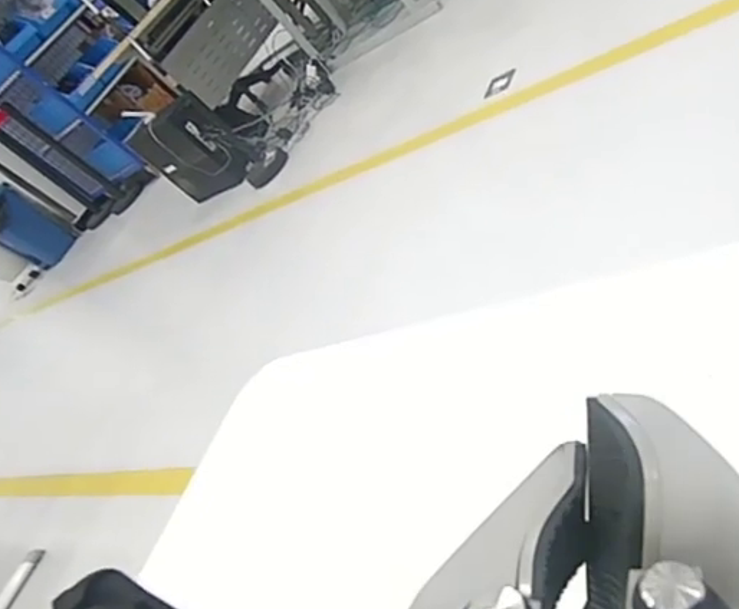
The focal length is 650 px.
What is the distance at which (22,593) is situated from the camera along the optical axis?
2.546 metres

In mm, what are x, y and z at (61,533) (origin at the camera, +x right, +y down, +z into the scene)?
(-1046, 856, 2650)

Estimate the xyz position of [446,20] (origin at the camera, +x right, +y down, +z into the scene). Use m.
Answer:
(0.417, -1.302, 3.376)

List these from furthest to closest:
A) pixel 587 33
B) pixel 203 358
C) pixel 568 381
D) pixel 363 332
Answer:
pixel 203 358 > pixel 587 33 > pixel 363 332 > pixel 568 381

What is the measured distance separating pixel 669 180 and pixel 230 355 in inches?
68.83

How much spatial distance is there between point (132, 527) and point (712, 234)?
199.5cm

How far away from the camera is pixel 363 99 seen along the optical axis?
347.4 centimetres

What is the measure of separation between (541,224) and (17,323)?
14.256 feet

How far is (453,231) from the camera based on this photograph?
6.860ft

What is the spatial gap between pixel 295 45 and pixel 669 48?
2859 millimetres

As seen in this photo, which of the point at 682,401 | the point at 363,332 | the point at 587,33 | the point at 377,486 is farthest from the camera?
the point at 587,33

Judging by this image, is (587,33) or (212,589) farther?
(587,33)

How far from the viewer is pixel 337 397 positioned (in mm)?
582

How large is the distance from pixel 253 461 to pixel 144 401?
8.127 ft

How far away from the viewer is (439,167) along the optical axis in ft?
8.036

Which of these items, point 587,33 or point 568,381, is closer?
point 568,381

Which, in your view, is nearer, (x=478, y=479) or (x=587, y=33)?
(x=478, y=479)

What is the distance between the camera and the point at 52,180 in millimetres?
5562

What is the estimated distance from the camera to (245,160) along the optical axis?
3889mm

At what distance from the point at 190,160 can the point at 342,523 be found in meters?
3.722

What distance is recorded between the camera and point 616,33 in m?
2.164

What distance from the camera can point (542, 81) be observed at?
231.9cm

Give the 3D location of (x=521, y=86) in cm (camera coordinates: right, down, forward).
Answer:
(55.6, -75.9, 240.7)
